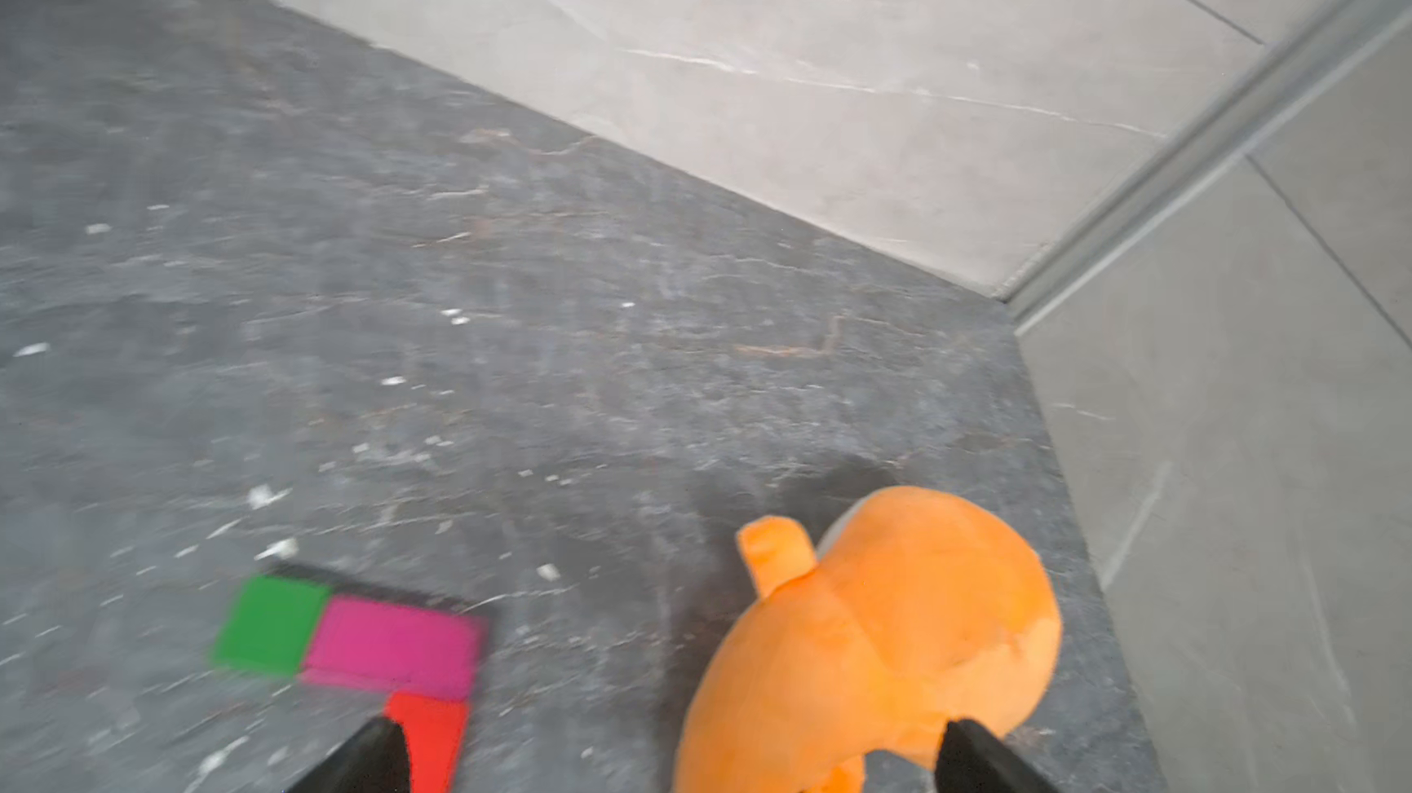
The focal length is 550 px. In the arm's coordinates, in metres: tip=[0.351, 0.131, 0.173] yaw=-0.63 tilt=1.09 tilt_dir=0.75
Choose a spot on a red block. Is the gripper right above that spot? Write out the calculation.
Red block: pixel (430, 719)
Where the gripper would land: (554, 789)
Gap right in the image ≈ -0.050 m
Gap up in the image ≈ 0.019 m
Image right, in the arm's axes = (cos(yaw), sin(yaw)) = (cos(-0.63), sin(-0.63)) = (0.808, -0.589)
Image up, in the arm's axes = (-sin(yaw), cos(yaw)) = (0.589, 0.808)
Move = gap right · image right + gap up · image up = -0.050 · (0.808, -0.589) + 0.019 · (0.589, 0.808) = (-0.029, 0.045) m
New position = tip + move = (0.351, 0.131) + (-0.029, 0.045) = (0.322, 0.176) m
Distance to move = √((-0.029)² + 0.045²) = 0.054 m
Lined up (within 0.02 m)? 0.054 ≥ 0.02, so no
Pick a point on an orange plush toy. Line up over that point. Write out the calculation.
Orange plush toy: pixel (892, 637)
Where the gripper would land: (554, 789)
Gap right in the image ≈ 0.119 m
Gap up in the image ≈ 0.049 m
Image right, in the arm's axes = (cos(yaw), sin(yaw)) = (cos(-0.63), sin(-0.63)) = (0.808, -0.589)
Image up, in the arm's axes = (-sin(yaw), cos(yaw)) = (0.589, 0.808)
Move = gap right · image right + gap up · image up = 0.119 · (0.808, -0.589) + 0.049 · (0.589, 0.808) = (0.125, -0.030) m
New position = tip + move = (0.351, 0.131) + (0.125, -0.030) = (0.476, 0.101) m
Distance to move = √(0.125² + (-0.030)²) = 0.129 m
Lined up already (within 0.02 m)? 0.129 ≥ 0.02, so no
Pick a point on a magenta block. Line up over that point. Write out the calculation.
Magenta block: pixel (381, 647)
Where the gripper would land: (554, 789)
Gap right in the image ≈ -0.075 m
Gap up in the image ≈ 0.043 m
Image right, in the arm's axes = (cos(yaw), sin(yaw)) = (cos(-0.63), sin(-0.63)) = (0.808, -0.589)
Image up, in the arm's axes = (-sin(yaw), cos(yaw)) = (0.589, 0.808)
Move = gap right · image right + gap up · image up = -0.075 · (0.808, -0.589) + 0.043 · (0.589, 0.808) = (-0.035, 0.079) m
New position = tip + move = (0.351, 0.131) + (-0.035, 0.079) = (0.316, 0.210) m
Distance to move = √((-0.035)² + 0.079²) = 0.086 m
Lined up already (within 0.02 m)? 0.086 ≥ 0.02, so no
